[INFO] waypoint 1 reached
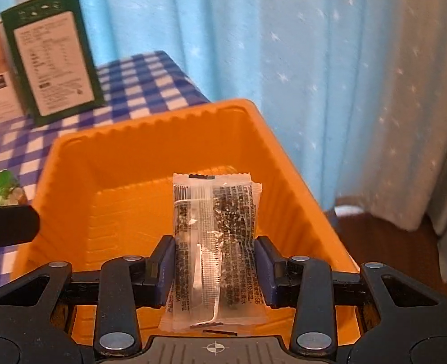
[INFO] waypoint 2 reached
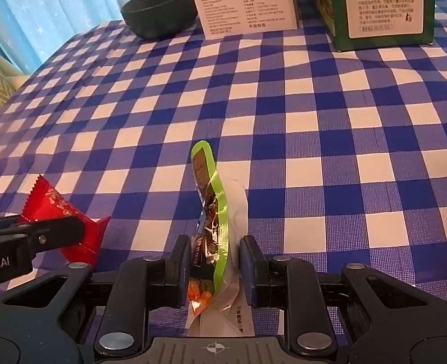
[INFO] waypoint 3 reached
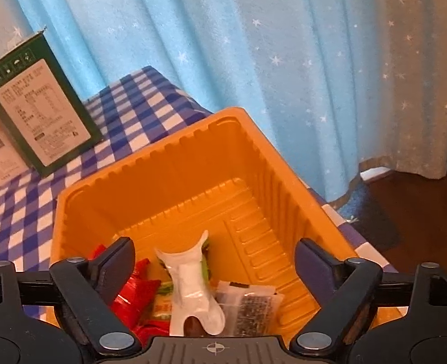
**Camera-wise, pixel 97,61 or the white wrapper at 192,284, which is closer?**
the white wrapper at 192,284

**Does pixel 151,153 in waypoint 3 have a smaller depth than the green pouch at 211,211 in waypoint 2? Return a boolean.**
false

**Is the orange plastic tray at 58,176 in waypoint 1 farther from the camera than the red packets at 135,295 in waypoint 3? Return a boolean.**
true

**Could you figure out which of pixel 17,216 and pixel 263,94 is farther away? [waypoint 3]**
pixel 263,94

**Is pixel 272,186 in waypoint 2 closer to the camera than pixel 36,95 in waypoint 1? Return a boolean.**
true

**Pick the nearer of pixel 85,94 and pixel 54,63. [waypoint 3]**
pixel 54,63

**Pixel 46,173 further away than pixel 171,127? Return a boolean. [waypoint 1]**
false

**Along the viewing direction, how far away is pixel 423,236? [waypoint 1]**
approx. 119.2 centimeters

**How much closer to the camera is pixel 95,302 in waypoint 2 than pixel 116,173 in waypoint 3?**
24.9 centimeters

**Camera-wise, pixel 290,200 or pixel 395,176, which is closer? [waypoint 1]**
pixel 290,200

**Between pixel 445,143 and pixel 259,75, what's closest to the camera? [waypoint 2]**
pixel 445,143

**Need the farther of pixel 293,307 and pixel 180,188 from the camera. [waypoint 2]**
pixel 180,188

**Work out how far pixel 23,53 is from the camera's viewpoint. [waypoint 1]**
approx. 42.5 centimeters

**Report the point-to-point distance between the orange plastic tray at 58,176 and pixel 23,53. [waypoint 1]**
approx. 27.2 centimeters

